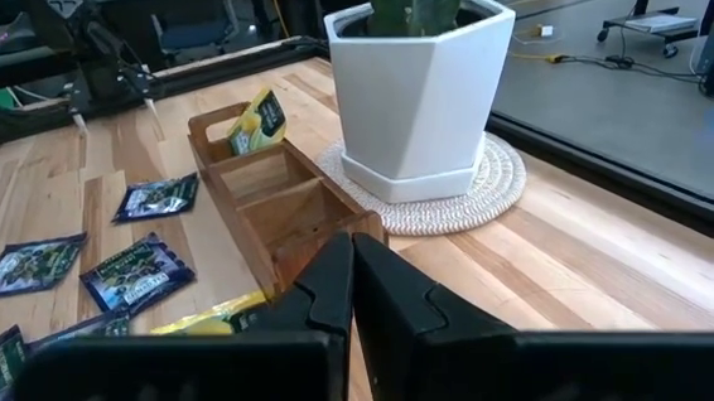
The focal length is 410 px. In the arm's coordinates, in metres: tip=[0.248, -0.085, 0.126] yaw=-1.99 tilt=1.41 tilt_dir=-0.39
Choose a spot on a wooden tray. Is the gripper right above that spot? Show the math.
Wooden tray: at (283, 206)
Spot straight below the gripper: below the picture
Error right in the picture: about -0.053 m
Error up in the picture: about 0.169 m
Picture right, in the arm's axes = (cos(yaw), sin(yaw)) = (cos(-1.99), sin(-1.99)) = (-0.407, -0.913)
Picture up, in the arm's axes = (-sin(yaw), cos(yaw)) = (0.913, -0.407)
Move = error right * picture right + error up * picture up = -0.053 * (-0.407, -0.913) + 0.169 * (0.913, -0.407) = (0.176, -0.020) m
Goal = tip + move = (0.248, -0.085) + (0.176, -0.020) = (0.424, -0.105) m
Distance to move = sqrt(0.176^2 + (-0.020)^2) = 0.177 m
Lined up (within 0.02 m)? 0.177 >= 0.02, so no
